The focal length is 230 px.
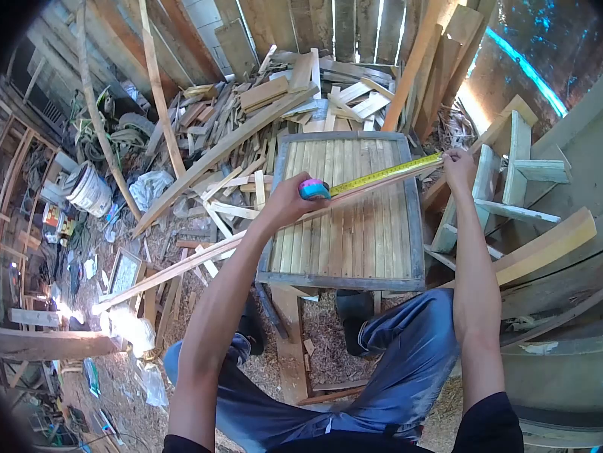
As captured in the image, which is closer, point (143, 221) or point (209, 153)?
point (209, 153)

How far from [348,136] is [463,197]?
345 mm

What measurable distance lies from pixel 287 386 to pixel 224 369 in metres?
0.420

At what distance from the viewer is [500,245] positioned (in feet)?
1.645

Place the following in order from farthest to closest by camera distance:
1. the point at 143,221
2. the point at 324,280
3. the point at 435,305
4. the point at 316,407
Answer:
1. the point at 143,221
2. the point at 316,407
3. the point at 324,280
4. the point at 435,305

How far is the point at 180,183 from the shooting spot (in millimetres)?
989

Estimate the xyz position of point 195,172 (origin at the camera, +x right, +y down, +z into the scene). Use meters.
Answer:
(-0.488, -0.245, 0.960)

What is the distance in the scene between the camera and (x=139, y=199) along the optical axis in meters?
1.173

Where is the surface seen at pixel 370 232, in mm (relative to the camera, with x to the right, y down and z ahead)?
(143, 11, 466)

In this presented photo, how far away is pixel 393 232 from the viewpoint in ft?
1.493

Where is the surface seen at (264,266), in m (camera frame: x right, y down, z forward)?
(-0.079, 0.083, 0.477)

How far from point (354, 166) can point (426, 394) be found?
1.698ft

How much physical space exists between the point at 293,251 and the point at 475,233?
352 mm

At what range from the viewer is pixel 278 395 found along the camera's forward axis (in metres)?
0.684

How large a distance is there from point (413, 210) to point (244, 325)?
2.045 feet

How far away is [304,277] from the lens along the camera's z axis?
1.460ft

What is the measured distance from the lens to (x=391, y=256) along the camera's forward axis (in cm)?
43.7

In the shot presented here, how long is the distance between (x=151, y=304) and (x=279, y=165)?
748mm

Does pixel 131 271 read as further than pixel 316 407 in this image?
Yes

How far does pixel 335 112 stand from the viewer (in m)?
0.862

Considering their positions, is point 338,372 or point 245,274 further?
point 338,372

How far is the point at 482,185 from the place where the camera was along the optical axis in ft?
1.622

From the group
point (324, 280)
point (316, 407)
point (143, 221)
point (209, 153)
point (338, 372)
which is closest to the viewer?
point (324, 280)
